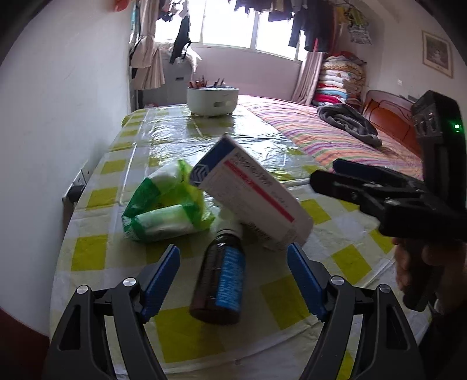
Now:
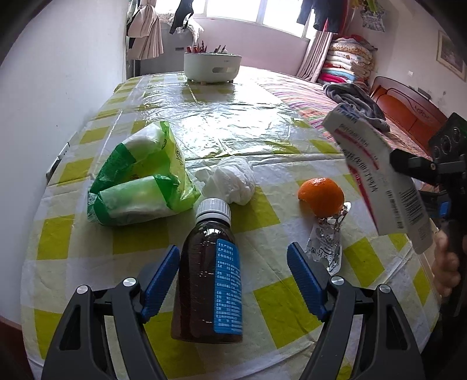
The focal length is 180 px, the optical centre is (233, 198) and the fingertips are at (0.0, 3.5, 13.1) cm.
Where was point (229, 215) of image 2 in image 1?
[240, 232]
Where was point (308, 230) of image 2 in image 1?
[304, 240]
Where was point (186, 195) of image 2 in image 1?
[205, 218]
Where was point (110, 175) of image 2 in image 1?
[140, 203]
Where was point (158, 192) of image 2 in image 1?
[184, 215]
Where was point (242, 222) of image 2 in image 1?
[250, 237]
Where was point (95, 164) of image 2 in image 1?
[121, 193]
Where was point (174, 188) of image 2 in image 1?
[196, 213]
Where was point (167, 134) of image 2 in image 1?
[185, 171]
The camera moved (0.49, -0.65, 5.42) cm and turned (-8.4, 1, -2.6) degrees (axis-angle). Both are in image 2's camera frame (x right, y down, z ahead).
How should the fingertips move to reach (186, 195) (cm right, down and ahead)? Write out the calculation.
In image 1: (205, 218)
Lens distortion: too large to triangulate
Depth by eye ≈ 16.0 cm
Right of the camera = (x - centre x) × depth / focal length = (186 - 233) × 16.0 / 180 = -4.2 cm
Down from the camera = (y - centre y) × depth / focal length = (195 - 198) × 16.0 / 180 = -0.3 cm
Offset = (right, down, depth) - fingertips = (-4.2, -0.3, 16.0) - (0.0, 3.5, 13.1) = (-4.2, -3.8, 2.9) cm
Between the fingers? no
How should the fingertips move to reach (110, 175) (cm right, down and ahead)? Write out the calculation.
In image 1: (140, 203)
Lens distortion: too large to triangulate
Depth by eye ≈ 15.8 cm
Right of the camera ≈ -13.1 cm
Down from the camera ≈ -2.5 cm
Offset = (right, down, depth) - fingertips = (-13.1, -2.5, 15.8) - (0.0, 3.5, 13.1) = (-13.1, -6.0, 2.7) cm
Between the fingers? no
